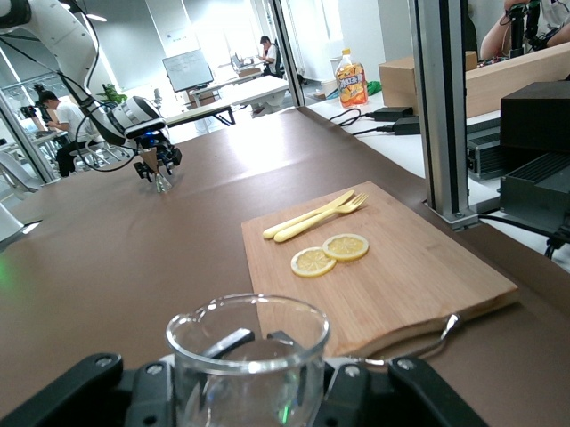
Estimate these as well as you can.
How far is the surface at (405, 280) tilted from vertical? 90°.
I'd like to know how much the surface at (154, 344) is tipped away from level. 0°.
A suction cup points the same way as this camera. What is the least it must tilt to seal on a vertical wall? 25°.
